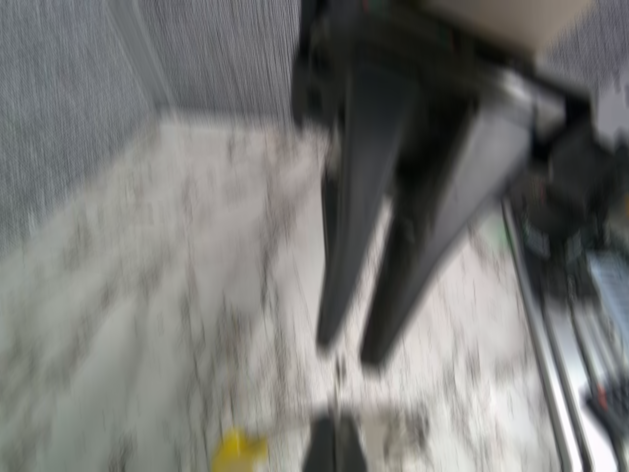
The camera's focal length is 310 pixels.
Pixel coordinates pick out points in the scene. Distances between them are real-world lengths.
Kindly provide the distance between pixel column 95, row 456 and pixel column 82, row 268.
~23.8 centimetres.
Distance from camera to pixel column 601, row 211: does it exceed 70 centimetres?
No.
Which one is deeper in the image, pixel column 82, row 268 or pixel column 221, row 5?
Pixel column 221, row 5.
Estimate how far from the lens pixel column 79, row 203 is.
~52.9 centimetres.
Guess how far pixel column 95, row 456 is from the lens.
~28.1 centimetres.
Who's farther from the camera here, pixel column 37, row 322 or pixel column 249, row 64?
Pixel column 249, row 64.
